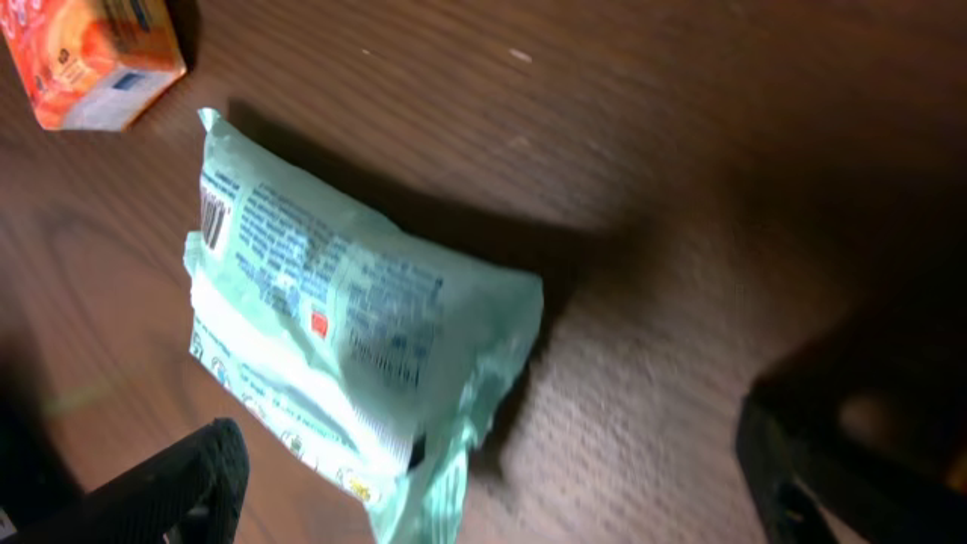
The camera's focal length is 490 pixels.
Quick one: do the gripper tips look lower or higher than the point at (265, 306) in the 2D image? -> Lower
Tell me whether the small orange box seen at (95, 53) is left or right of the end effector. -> Left
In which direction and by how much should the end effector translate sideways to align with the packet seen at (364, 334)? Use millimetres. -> Left: 25 mm
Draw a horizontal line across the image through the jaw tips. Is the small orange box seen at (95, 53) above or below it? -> Above
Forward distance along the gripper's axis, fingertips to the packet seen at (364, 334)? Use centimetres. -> About 1.9 cm
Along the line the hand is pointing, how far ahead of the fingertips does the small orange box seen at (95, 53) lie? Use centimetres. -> About 8.3 cm
